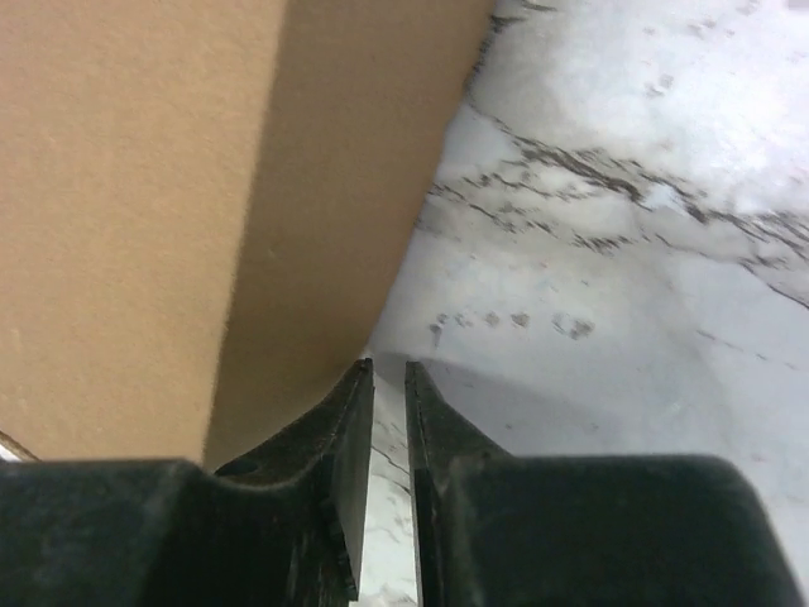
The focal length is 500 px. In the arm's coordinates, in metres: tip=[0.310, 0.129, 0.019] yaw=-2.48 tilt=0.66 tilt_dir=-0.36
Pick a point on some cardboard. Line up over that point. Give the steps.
Cardboard: pixel (218, 165)
Spot straight below the gripper: (396, 364)
Gap right in the picture ≈ -0.001 m
Gap up in the picture ≈ 0.063 m
Picture right, in the arm's axes = (cos(yaw), sin(yaw)) = (cos(-2.48), sin(-2.48)) = (-0.789, -0.614)
Picture up, in the arm's axes = (-sin(yaw), cos(yaw)) = (0.614, -0.789)
Move = gap right × picture right + gap up × picture up = -0.001 × (-0.789, -0.614) + 0.063 × (0.614, -0.789) = (0.039, -0.049) m
Goal = tip + move = (0.310, 0.129) + (0.039, -0.049) = (0.349, 0.080) m
Distance to move = √(0.039² + (-0.049)²) = 0.063 m
Lined up before the move (within 0.02 m)? 0.063 ≥ 0.02, so no
